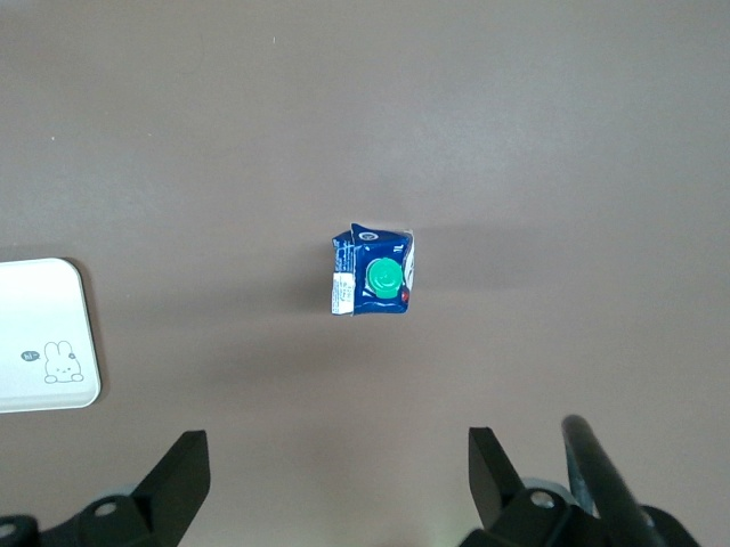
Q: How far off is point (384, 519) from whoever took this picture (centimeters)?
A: roughly 65.2 centimeters
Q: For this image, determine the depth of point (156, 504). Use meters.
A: roughly 0.114 meters
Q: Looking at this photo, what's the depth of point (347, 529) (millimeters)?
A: roughly 659 millimeters
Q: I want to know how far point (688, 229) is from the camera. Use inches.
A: roughly 22.0 inches
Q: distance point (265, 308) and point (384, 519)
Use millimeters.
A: roughly 362 millimeters
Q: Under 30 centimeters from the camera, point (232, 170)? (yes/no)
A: no
